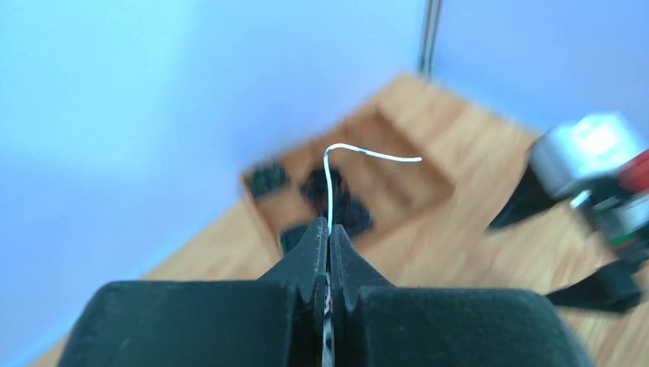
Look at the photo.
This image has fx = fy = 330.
the spot at pixel [624, 306] depth (from camera): 9.2 inches.
camera-to-spot at pixel [213, 202] distance: 26.3 inches.
larger camera distance the spot at pixel [419, 224] or the spot at pixel [395, 43]: The spot at pixel [395, 43].
deeper object, the spot at pixel [591, 285] vs the spot at pixel [382, 188]: The spot at pixel [382, 188].
the spot at pixel [31, 275] z-depth: 19.3 inches.
